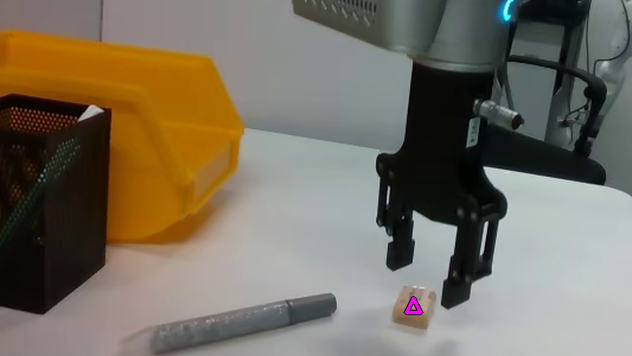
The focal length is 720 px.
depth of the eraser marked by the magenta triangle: 0.46 m.
